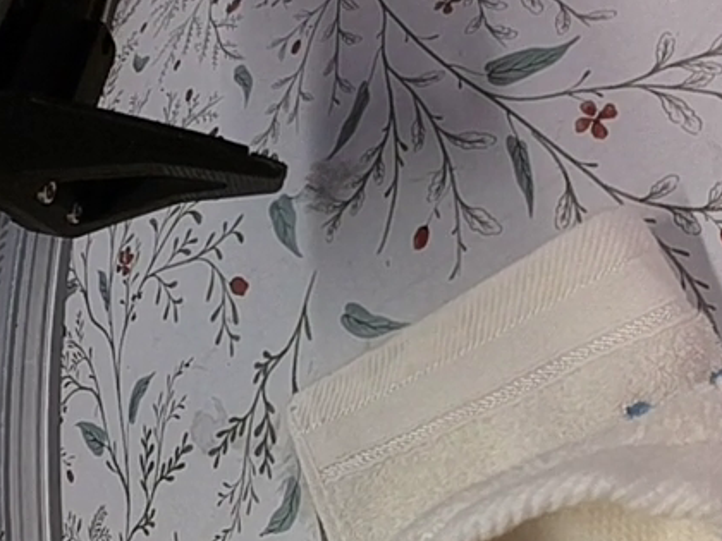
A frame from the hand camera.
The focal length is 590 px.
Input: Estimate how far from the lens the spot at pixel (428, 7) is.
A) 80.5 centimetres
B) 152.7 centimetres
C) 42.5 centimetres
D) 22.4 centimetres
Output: D)
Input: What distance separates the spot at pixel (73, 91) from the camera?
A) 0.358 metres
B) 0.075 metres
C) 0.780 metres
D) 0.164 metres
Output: D)
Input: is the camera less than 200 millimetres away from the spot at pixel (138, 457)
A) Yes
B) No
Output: B)
